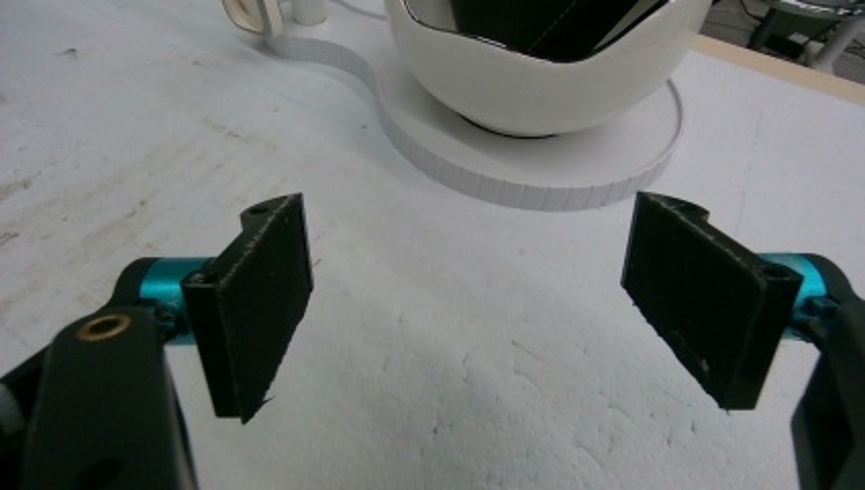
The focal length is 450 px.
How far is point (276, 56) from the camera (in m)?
0.270
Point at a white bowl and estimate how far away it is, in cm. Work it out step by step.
Pixel: (527, 96)
Edge pixels: (409, 68), (674, 68)
Size in pixels = 674 - 409 = 265 px
Actual size: about 10.4 cm
Depth = focal length * actual size / size in pixels = 450 * 10.4 / 265 = 17.7 cm
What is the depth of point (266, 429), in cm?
14.1
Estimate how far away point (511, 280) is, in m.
0.180
